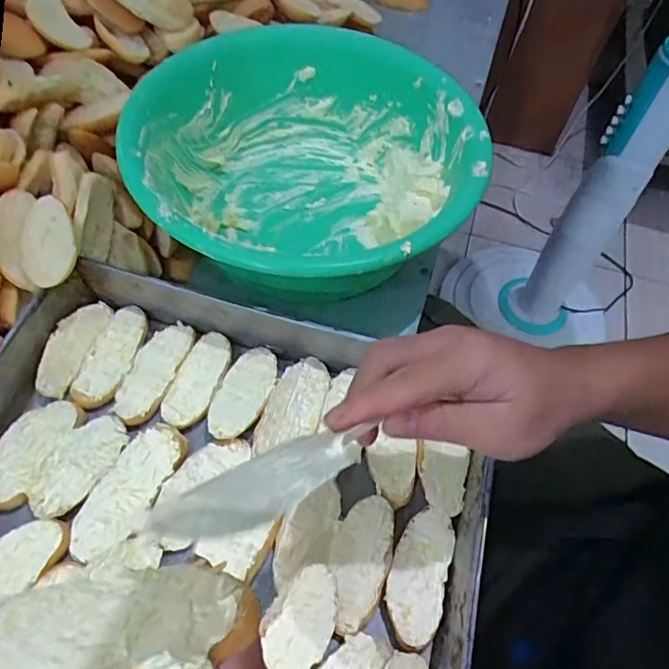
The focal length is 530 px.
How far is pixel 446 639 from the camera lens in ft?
1.120

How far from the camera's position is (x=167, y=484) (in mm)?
386

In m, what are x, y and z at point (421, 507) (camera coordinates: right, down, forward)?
(0.066, 0.132, 0.404)

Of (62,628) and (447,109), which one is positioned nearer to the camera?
(62,628)

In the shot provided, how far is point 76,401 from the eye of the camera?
1.384 feet

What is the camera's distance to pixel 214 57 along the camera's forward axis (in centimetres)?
52.0

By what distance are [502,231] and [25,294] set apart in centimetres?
121.3

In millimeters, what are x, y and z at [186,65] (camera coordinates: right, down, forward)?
(-141, -255, 504)

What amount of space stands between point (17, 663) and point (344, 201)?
1.602ft

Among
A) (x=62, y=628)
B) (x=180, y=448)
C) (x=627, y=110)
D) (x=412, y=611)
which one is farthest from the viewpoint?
(x=627, y=110)

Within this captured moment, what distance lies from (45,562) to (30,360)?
0.153m

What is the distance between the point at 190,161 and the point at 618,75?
4.283ft

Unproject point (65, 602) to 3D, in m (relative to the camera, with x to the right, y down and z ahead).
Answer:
(-0.085, 0.085, 0.168)

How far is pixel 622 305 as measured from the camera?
1280 mm

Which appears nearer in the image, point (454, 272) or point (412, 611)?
point (412, 611)

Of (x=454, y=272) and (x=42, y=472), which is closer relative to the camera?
(x=42, y=472)

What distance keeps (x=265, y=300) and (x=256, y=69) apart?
0.809ft

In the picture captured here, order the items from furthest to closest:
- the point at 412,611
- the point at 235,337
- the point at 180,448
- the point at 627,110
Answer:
1. the point at 627,110
2. the point at 235,337
3. the point at 180,448
4. the point at 412,611

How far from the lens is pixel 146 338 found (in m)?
0.465

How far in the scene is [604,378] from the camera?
28.6cm

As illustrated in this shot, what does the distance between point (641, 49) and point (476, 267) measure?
2.277 feet

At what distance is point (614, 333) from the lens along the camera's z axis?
4.269 feet

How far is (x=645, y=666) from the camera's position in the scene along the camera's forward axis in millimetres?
314
